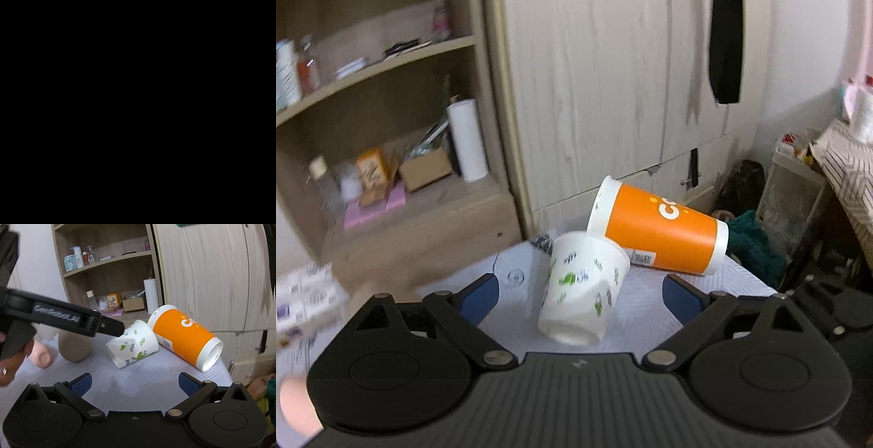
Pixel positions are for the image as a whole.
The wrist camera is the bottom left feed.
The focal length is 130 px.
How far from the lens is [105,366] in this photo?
0.259 metres

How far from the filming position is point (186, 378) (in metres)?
0.113

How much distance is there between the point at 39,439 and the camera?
28 mm

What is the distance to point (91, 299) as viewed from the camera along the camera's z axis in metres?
0.795

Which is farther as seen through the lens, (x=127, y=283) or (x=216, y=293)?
(x=127, y=283)

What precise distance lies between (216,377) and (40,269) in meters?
1.454

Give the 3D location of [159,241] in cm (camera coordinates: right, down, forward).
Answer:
(8.2, -35.4, 41.0)

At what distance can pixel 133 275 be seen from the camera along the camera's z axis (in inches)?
31.91

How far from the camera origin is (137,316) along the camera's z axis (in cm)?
69.7

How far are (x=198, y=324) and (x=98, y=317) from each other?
0.580 feet

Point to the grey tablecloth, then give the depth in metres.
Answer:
(154, 371), 0.229 metres

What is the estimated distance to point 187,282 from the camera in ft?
1.554

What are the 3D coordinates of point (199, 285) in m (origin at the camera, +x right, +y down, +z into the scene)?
(0.243, -0.202, 0.467)

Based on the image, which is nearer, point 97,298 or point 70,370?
point 70,370

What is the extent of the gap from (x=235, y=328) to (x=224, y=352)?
0.140 meters

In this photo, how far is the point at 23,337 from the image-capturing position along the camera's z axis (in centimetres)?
9.2

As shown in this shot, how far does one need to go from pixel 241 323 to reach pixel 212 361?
47.4 centimetres
